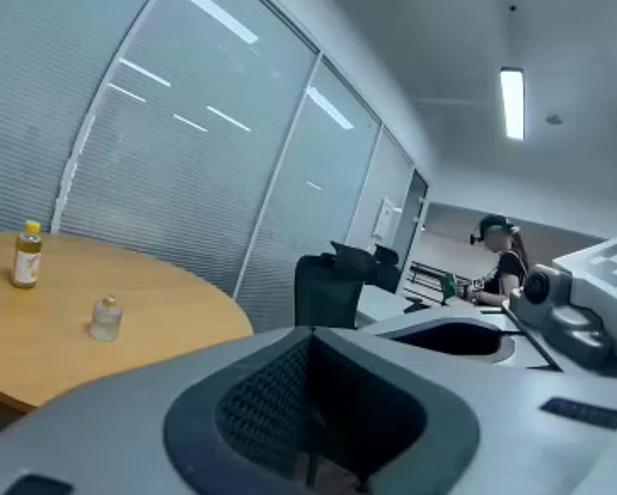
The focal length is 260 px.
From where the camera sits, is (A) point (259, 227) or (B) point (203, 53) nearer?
(B) point (203, 53)

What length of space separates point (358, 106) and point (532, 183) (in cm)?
316.5

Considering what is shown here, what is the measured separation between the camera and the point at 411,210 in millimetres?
3741

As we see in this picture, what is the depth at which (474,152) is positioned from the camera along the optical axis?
3485mm

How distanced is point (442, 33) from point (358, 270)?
2.520 metres

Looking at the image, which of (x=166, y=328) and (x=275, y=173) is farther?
(x=275, y=173)

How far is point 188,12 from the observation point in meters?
0.904

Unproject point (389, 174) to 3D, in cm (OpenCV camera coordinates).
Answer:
(93.1, -81.5, 277.7)

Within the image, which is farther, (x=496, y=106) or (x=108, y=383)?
(x=496, y=106)

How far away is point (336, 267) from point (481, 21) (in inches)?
103.39

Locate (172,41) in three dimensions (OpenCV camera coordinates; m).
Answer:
(-0.679, -0.979, 0.929)

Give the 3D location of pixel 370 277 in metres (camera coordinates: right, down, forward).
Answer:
(0.303, 0.150, 1.252)

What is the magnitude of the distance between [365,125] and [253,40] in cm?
131.8

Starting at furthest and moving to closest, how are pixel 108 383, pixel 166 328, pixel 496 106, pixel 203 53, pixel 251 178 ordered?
pixel 496 106 → pixel 251 178 → pixel 203 53 → pixel 166 328 → pixel 108 383

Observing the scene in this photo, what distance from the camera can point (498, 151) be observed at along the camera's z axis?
10.833ft

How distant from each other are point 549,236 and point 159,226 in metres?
4.857

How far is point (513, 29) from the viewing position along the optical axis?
1485mm

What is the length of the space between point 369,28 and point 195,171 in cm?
200.0

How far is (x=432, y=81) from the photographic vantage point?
99.01 inches

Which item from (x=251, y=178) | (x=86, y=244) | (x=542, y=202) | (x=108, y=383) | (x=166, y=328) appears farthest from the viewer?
(x=542, y=202)

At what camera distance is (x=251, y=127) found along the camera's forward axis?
4.647 ft

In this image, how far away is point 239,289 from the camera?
177.7cm

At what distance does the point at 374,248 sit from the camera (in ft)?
9.936
